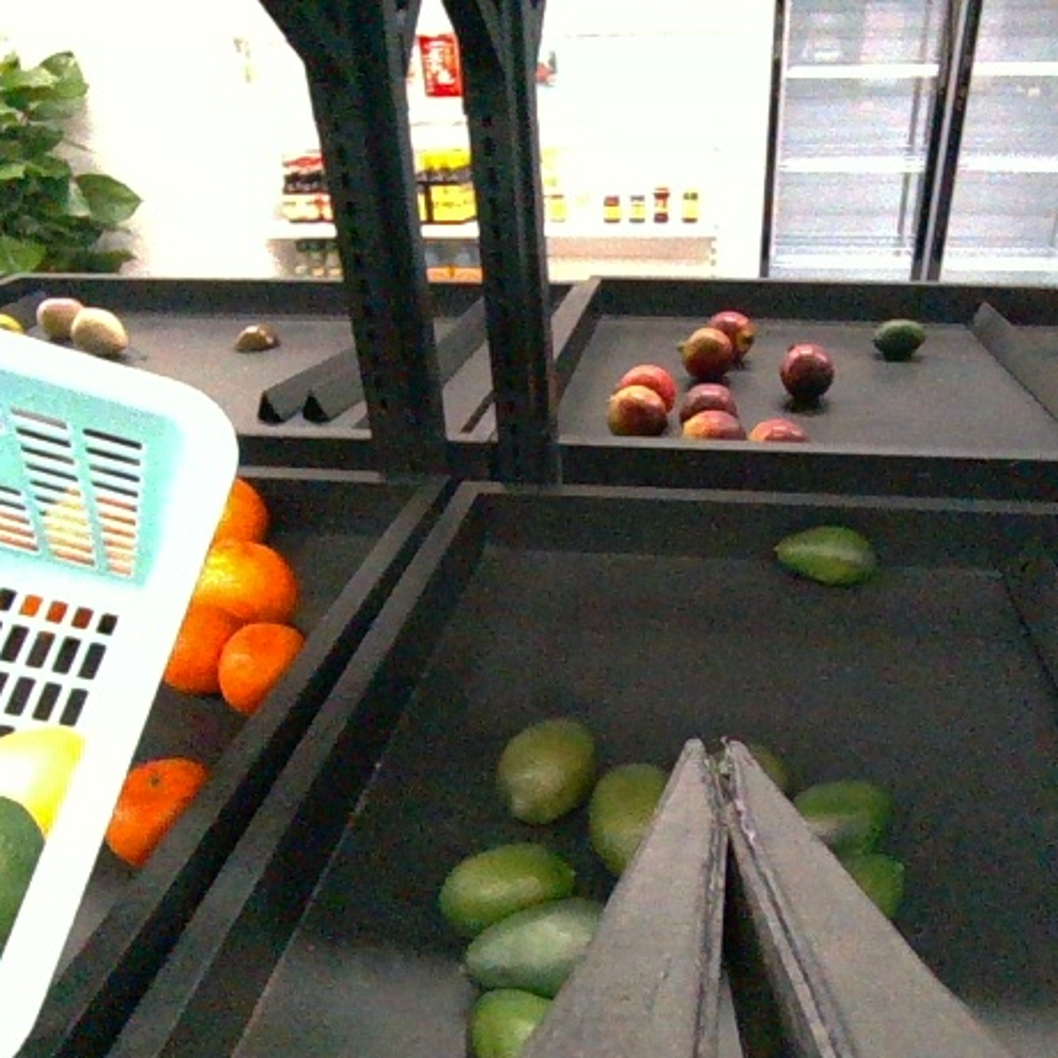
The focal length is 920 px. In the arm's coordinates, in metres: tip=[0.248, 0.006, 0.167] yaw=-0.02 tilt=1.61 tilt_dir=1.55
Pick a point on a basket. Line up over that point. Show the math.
Basket: at (53, 476)
Going straight down, the gripper lands at: (689, 766)
Gap right in the image ≈ -0.282 m
Gap up in the image ≈ 0.321 m
Image right, in the arm's axes = (cos(yaw), sin(yaw)) = (cos(-0.02), sin(-0.02)) = (1.000, -0.020)
Image up, in the arm's axes = (-sin(yaw), cos(yaw)) = (0.020, 1.000)
Move = gap right × image right + gap up × image up = -0.282 × (1.000, -0.020) + 0.321 × (0.020, 1.000) = (-0.276, 0.327) m
Goal = tip + move = (0.248, 0.006) + (-0.276, 0.327) = (-0.028, 0.333) m
Length of the move = √((-0.276)² + 0.327²) = 0.428 m
Already lined up (within 0.02 m)? 0.428 ≥ 0.02, so no
